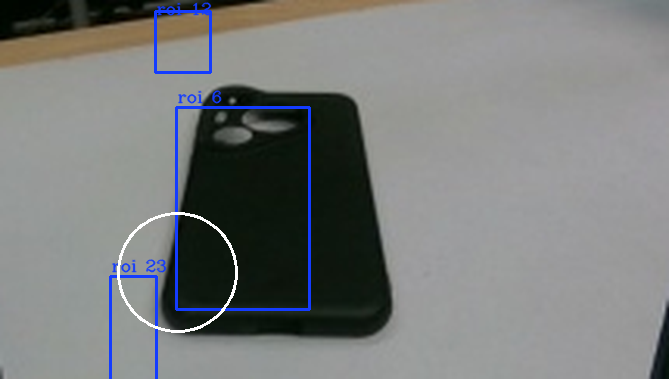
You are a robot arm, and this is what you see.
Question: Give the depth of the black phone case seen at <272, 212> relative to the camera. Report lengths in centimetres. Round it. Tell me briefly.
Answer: Estimated at 26 centimetres.

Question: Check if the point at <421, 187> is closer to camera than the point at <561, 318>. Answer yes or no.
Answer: no

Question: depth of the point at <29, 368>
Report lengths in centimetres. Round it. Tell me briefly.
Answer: Maybe 20 centimetres.

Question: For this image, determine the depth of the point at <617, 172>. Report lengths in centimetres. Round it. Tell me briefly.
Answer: Depth: 32 centimetres.

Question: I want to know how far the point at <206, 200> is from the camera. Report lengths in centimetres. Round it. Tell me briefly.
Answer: Depth: 27 centimetres.

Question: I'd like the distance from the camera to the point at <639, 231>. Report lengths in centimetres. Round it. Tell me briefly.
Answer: It's roughly 28 centimetres from the lens.

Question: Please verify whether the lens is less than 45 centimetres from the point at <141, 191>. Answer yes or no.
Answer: yes

